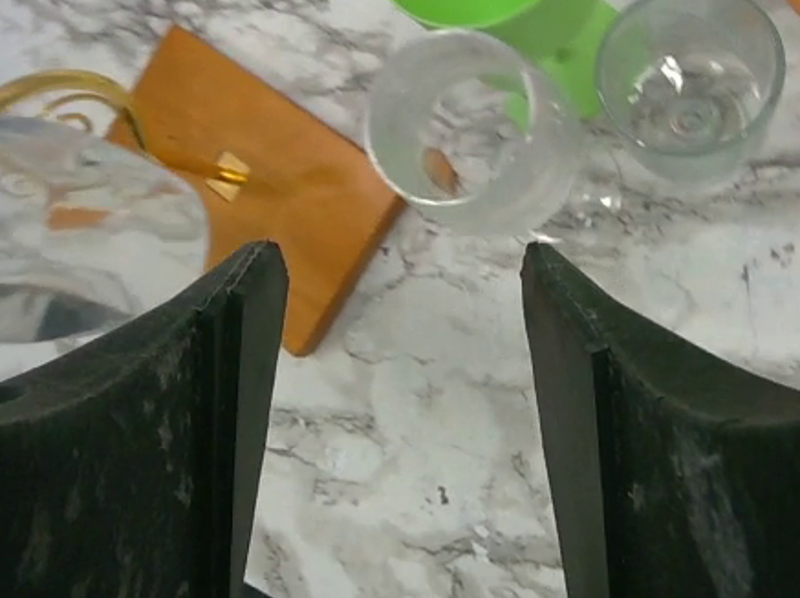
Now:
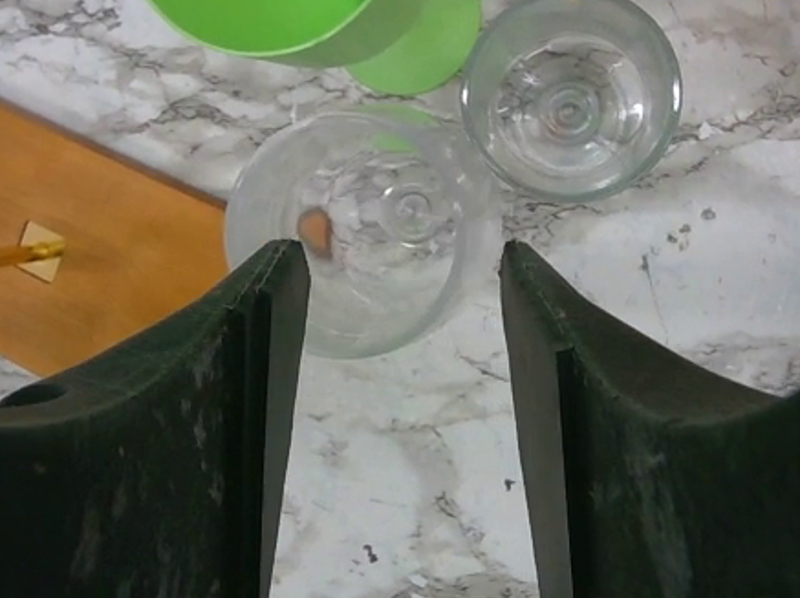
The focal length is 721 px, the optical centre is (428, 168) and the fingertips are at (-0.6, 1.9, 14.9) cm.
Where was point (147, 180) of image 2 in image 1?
[323, 130]
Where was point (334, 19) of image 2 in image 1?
[507, 10]
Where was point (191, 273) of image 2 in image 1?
[341, 211]
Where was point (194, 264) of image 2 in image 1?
[346, 204]
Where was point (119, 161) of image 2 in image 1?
[305, 113]
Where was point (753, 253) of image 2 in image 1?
out of view
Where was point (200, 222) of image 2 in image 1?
[356, 171]
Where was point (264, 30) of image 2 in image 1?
[451, 11]
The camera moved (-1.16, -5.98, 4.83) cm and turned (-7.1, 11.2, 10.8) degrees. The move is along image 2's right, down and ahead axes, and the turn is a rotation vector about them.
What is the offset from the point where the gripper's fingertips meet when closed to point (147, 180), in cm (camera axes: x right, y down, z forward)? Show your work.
Match in image 1: (323, 130)
Lens distortion: small
With the camera's turn undone = (323, 130) rotated by (7.1, -11.2, -10.8) degrees = (157, 71)
Shift in y = 71 − 180 = -109 px
Pixels from centre = 71 − 168 = -97 px
Depth = (focal length × move down − pixels from centre × move ahead) ÷ shift = (721 × (-5.98) − (-97) × 4.83) ÷ (-109) = (-4311.58 − (-468.51)) ÷ (-109) = -3843.07 ÷ (-109) = 35.3 cm
Right of the camera = (x − centre x) × depth ÷ focal length = (147 − 428) × 35.3 ÷ 721 = -13.8 cm
Down from the camera = (y − centre y) × depth ÷ focal length = (180 − 168) × 35.3 ÷ 721 = 0.6 cm
From the fingertips = (right, down, depth) − fingertips = (-13.8, 0.6, 35.3) − (-0.6, 1.9, 14.9) = (-13.2, -1.3, 20.4) cm
Between the fingers? no
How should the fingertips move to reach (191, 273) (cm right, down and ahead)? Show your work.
Match in image 1: (341, 211)
Lens distortion: small
With the camera's turn undone = (341, 211) rotated by (7.1, -11.2, -10.8) degrees = (195, 152)
Shift in y = 152 − 273 = -121 px
Pixels from centre = 152 − 168 = -16 px
Depth = (focal length × move down − pixels from centre × move ahead) ÷ shift = (721 × (-5.98) − (-16) × 4.83) ÷ (-121) = (-4311.58 − (-77.28)) ÷ (-121) = -4234.3 ÷ (-121) = 35.0 cm
Right of the camera = (x − centre x) × depth ÷ focal length = (191 − 428) × 35.0 ÷ 721 = -11.5 cm
Down from the camera = (y − centre y) × depth ÷ focal length = (273 − 168) × 35.0 ÷ 721 = 5.1 cm
From the fingertips = (right, down, depth) − fingertips = (-11.5, 5.1, 35.0) − (-0.6, 1.9, 14.9) = (-10.9, 3.2, 20.1) cm
Between the fingers? no
